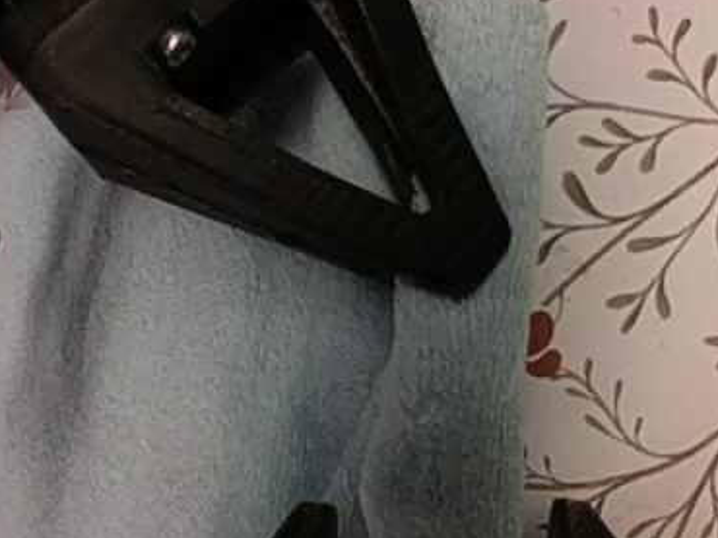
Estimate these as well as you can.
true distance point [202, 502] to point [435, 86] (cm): 10.9
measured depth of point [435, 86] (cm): 10.7
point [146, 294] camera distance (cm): 17.1
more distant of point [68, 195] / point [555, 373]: point [68, 195]
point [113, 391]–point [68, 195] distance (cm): 6.8
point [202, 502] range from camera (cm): 15.1
